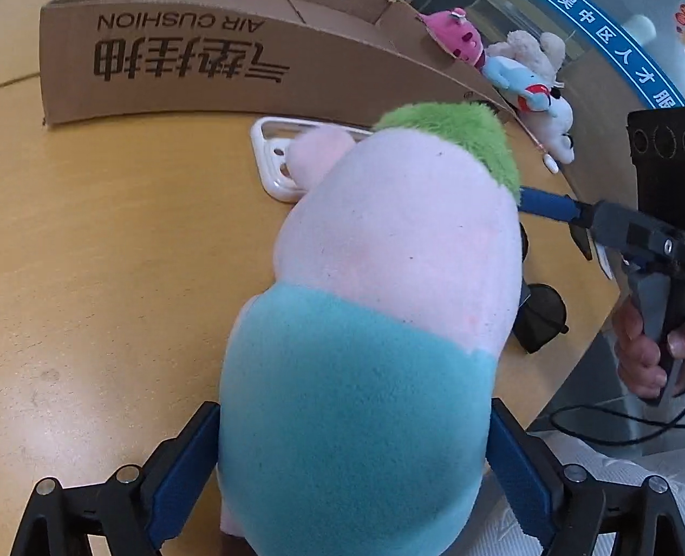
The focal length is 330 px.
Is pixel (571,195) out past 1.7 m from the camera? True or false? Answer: false
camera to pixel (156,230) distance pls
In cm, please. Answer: 16.2 cm
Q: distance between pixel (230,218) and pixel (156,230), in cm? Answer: 4.5 cm
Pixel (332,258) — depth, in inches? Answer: 3.9 in
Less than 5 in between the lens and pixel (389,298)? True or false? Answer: true
